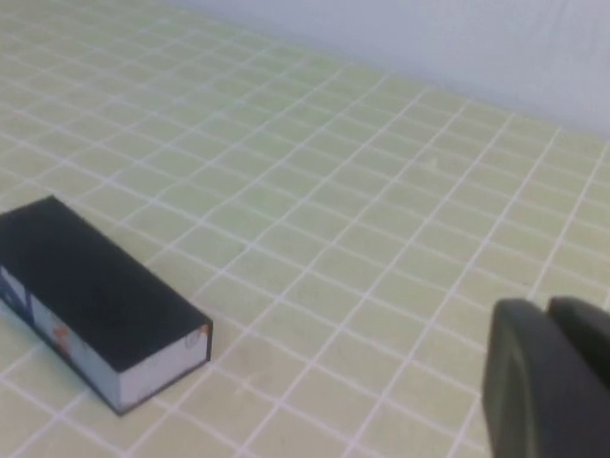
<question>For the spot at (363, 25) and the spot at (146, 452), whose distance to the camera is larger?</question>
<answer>the spot at (363, 25)</answer>
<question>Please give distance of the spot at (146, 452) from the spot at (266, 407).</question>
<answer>0.073m</answer>
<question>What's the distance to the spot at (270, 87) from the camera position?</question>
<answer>0.769m</answer>
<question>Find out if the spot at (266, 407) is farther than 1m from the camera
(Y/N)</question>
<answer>N</answer>
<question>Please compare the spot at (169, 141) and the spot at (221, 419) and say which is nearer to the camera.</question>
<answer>the spot at (221, 419)</answer>
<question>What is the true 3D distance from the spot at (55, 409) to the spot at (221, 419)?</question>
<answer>0.093m</answer>
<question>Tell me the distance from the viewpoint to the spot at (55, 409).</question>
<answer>0.403m</answer>
